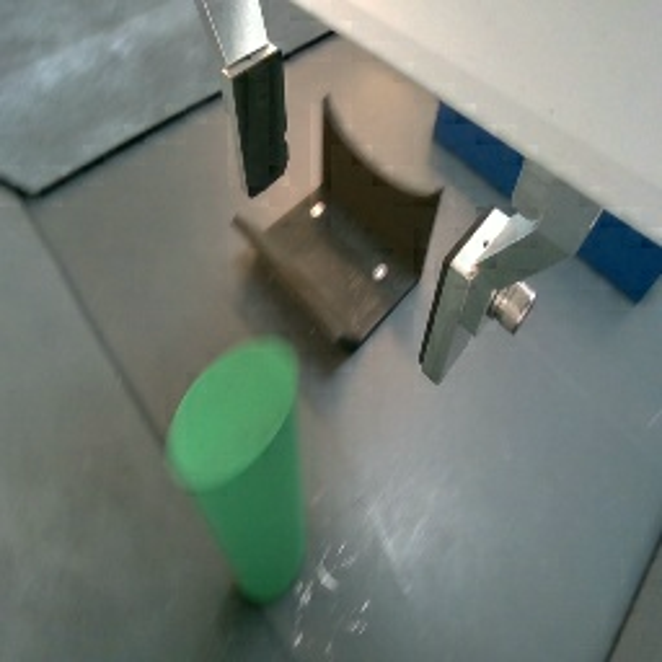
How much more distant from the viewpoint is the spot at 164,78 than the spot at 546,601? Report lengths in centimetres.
Around 19.1 centimetres deeper.
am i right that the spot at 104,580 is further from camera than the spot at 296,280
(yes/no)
no
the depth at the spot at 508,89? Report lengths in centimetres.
It's about 6.9 centimetres away.
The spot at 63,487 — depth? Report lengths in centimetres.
Estimated at 20.7 centimetres.
